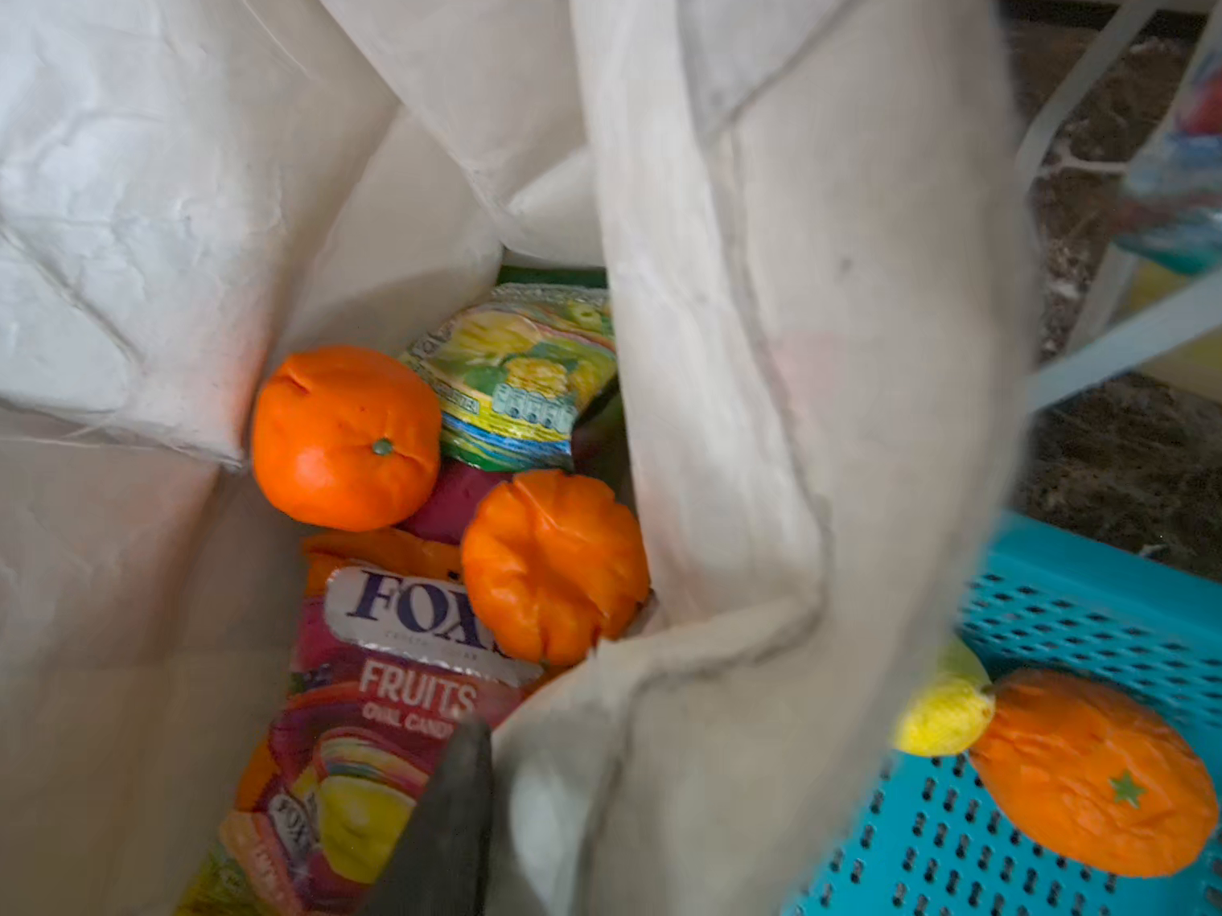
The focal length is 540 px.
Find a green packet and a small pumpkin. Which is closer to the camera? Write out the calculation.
Green packet: at (515, 364), depth ≈ 23.8 cm
Small pumpkin: at (1094, 777), depth ≈ 20.0 cm
Comparison: 20.0 < 23.8
Closer to the camera: small pumpkin
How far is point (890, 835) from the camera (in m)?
0.251
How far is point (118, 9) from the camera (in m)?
0.134
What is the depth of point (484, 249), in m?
0.282
